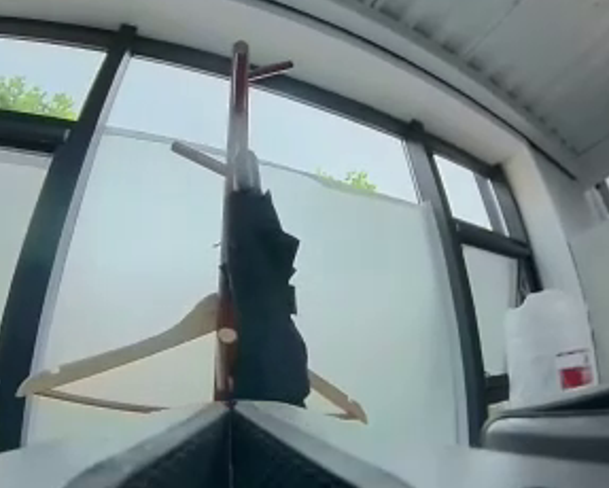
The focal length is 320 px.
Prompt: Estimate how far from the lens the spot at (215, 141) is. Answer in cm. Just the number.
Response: 124.8

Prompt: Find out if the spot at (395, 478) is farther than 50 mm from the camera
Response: yes

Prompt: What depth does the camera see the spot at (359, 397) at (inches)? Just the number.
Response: 43.7

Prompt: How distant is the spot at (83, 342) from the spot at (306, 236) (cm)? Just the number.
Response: 86.1

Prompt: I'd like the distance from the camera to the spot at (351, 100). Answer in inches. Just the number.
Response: 67.6

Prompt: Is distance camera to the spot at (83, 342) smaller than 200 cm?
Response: yes

